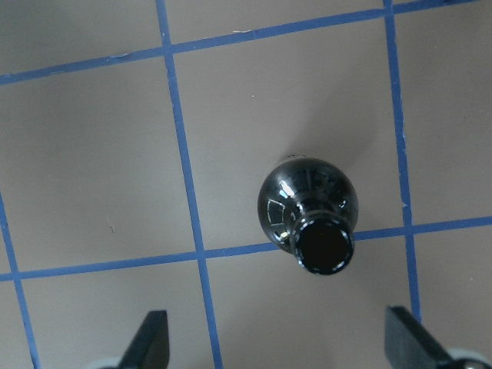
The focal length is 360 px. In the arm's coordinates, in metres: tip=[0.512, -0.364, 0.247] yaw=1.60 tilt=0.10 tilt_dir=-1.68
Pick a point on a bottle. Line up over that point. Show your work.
Bottle: pixel (318, 187)
Going straight down, the gripper lands at: (280, 217)
Error right in the picture ≈ 0.026 m
Error up in the picture ≈ 0.050 m
Picture right, in the arm's axes = (cos(yaw), sin(yaw)) = (cos(1.60), sin(1.60)) = (-0.029, 1.000)
Picture up, in the arm's axes = (-sin(yaw), cos(yaw)) = (-1.000, -0.029)
Move = error right × picture right + error up × picture up = 0.026 × (-0.029, 1.000) + 0.050 × (-1.000, -0.029) = (-0.051, 0.025) m
Goal = tip + move = (0.512, -0.364) + (-0.051, 0.025) = (0.461, -0.339) m
Length of the move = √((-0.051)² + 0.025²) = 0.057 m
Lined up before the move (within 0.02 m)? 0.057 ≥ 0.02, so no
